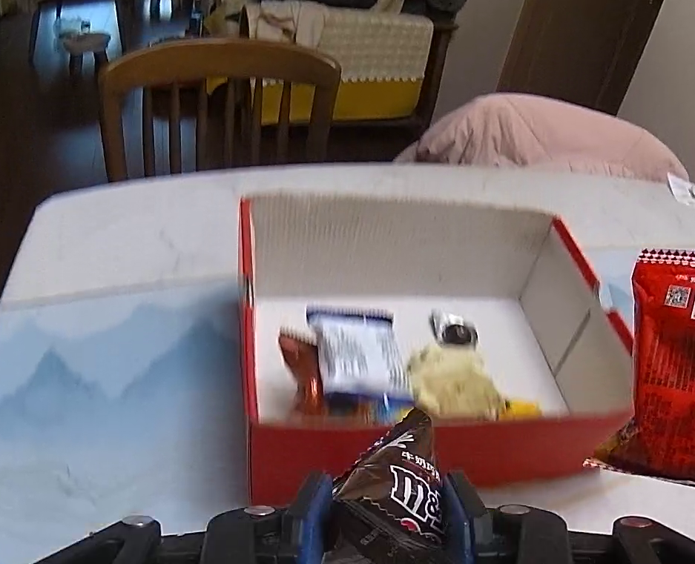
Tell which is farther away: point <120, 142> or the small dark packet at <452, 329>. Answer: point <120, 142>
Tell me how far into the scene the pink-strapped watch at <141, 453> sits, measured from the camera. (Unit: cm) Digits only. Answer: not visible
